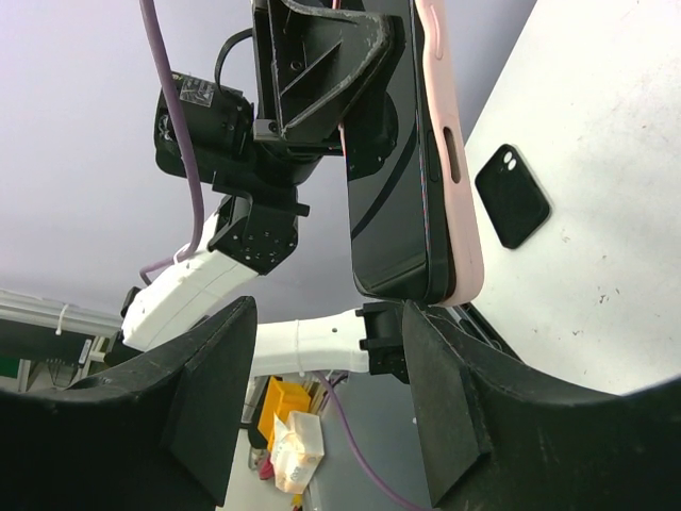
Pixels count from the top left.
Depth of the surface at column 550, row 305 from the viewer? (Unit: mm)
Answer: Somewhere near 454 millimeters.
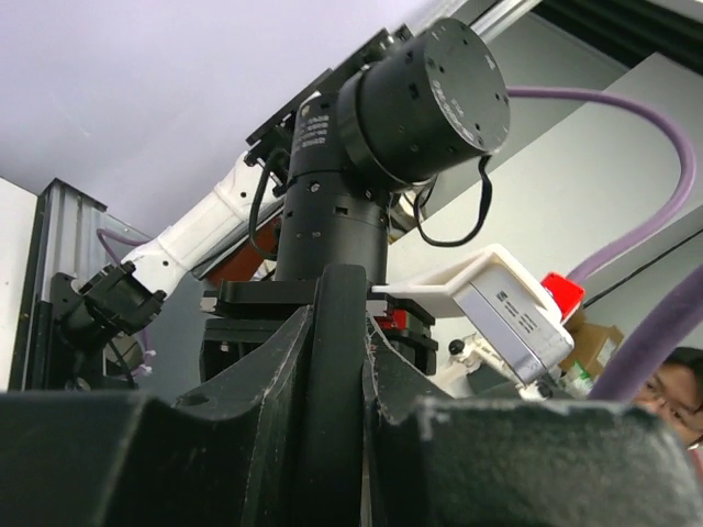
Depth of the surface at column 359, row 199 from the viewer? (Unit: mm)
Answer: Somewhere near 208 millimeters.
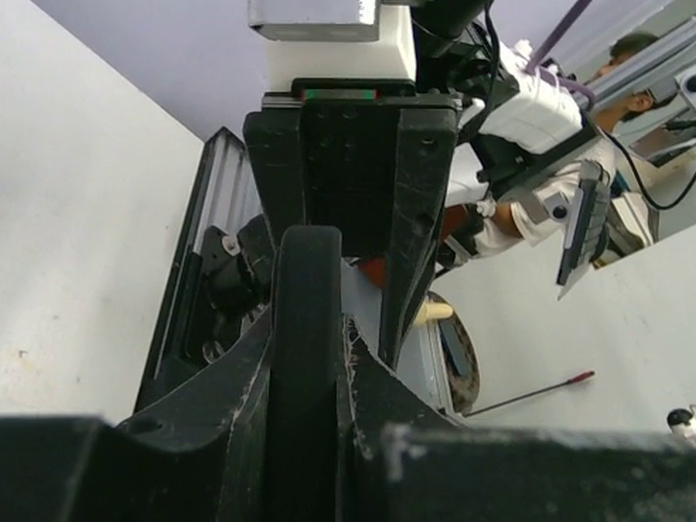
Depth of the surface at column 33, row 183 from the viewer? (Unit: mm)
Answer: Somewhere near 513 millimeters.
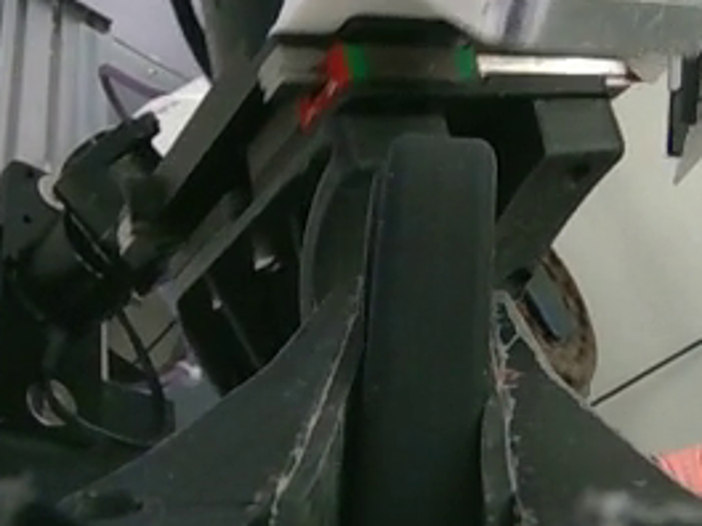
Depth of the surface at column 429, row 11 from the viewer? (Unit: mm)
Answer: Somewhere near 181 millimeters.
